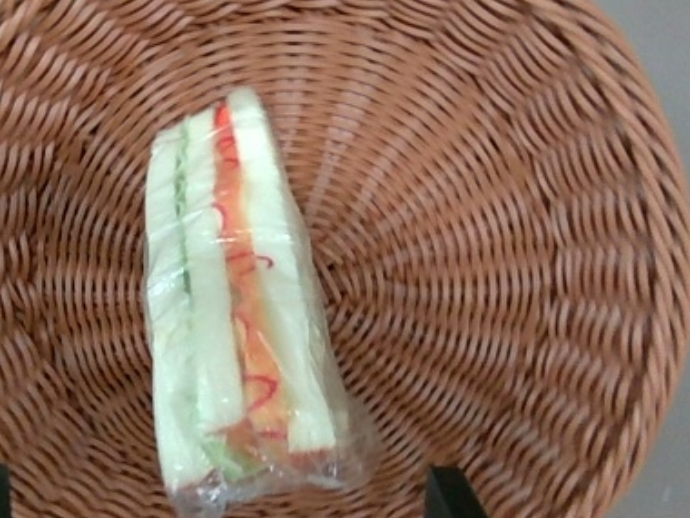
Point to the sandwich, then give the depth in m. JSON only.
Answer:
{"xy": [236, 317], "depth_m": 0.205}

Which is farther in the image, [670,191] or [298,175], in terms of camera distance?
[298,175]

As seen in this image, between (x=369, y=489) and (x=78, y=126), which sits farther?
(x=369, y=489)

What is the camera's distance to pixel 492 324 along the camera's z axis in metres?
0.30

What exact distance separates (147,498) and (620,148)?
0.780ft

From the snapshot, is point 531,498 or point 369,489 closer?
point 531,498

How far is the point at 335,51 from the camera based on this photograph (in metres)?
0.28

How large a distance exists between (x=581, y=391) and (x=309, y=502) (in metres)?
0.13

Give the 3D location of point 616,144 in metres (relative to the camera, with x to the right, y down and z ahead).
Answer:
(0.094, -0.040, 0.254)

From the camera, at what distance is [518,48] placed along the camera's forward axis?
10.17 inches

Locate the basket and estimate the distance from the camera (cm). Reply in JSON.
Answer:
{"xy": [53, 79], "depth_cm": 26.1}

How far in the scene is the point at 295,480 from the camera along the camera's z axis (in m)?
0.19

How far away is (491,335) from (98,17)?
0.20 metres

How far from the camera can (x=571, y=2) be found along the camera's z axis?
238 mm

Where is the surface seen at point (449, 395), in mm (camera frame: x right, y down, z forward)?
(44, 58, 310)

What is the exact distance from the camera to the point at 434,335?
30.4cm

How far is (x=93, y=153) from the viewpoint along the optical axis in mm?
284

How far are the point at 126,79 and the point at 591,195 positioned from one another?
7.38 inches

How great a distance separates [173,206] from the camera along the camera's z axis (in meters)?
0.24
